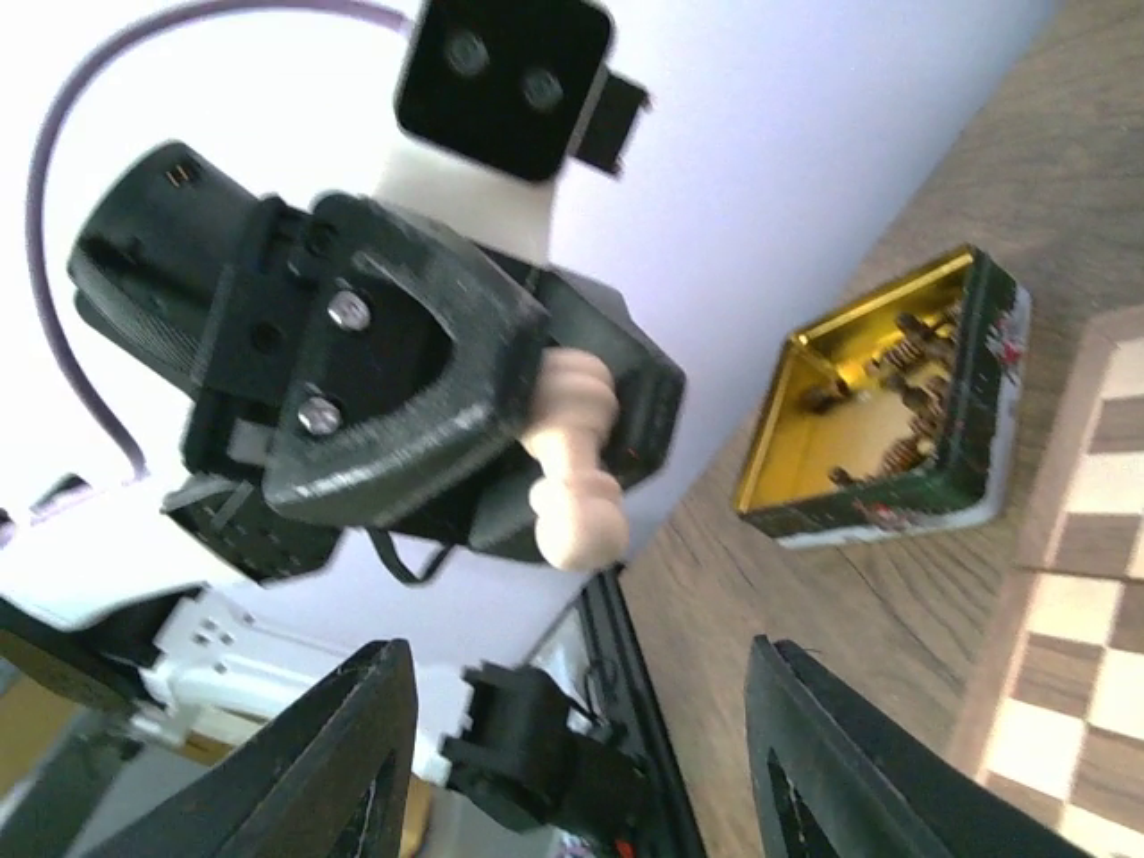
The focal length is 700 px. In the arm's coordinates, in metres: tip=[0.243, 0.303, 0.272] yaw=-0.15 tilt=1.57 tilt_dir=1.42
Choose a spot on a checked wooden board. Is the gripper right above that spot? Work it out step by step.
Checked wooden board: pixel (1050, 731)
Going straight down, the gripper lands: below the picture
Offset right in the picture ≈ -0.008 m
Offset up in the picture ≈ 0.122 m
Picture right, in the arm's axes = (cos(yaw), sin(yaw)) = (cos(-0.15), sin(-0.15)) = (0.989, -0.149)
Picture up, in the arm's axes = (-sin(yaw), cos(yaw)) = (0.149, 0.989)
Move = offset right × picture right + offset up × picture up = -0.008 × (0.989, -0.149) + 0.122 × (0.149, 0.989) = (0.010, 0.122) m
New position = tip + move = (0.243, 0.303) + (0.010, 0.122) = (0.253, 0.425) m
Length of the move = √(0.010² + 0.122²) = 0.122 m
Lined up (within 0.02 m)? 0.122 ≥ 0.02, so no
